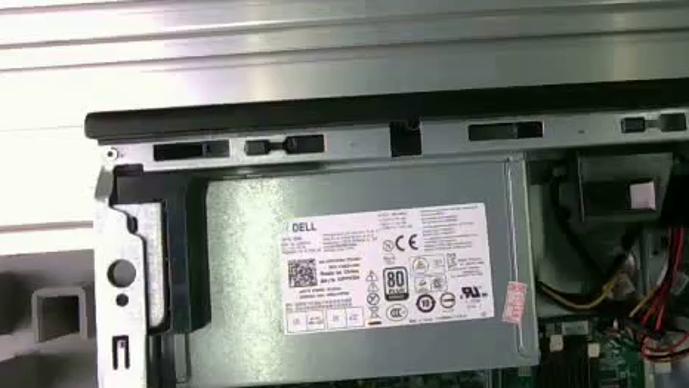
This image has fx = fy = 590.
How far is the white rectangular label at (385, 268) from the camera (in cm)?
21.8
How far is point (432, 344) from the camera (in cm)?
21.5
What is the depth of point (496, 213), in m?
0.218
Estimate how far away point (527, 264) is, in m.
0.217
